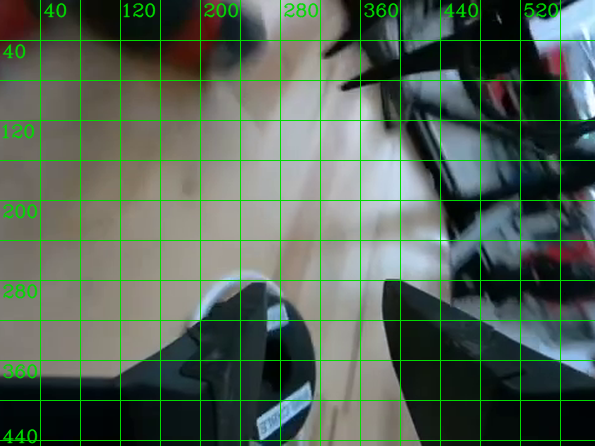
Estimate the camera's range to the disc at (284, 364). ~190mm.
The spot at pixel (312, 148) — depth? ~346mm.
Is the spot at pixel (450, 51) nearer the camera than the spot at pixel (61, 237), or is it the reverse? The spot at pixel (61, 237).
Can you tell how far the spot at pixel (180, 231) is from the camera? ~199mm.
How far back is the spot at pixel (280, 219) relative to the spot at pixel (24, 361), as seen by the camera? ~149mm.
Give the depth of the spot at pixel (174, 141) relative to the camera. ~209mm.
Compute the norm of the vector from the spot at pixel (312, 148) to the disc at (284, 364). ~206mm.
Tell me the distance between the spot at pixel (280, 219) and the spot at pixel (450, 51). ~143mm.
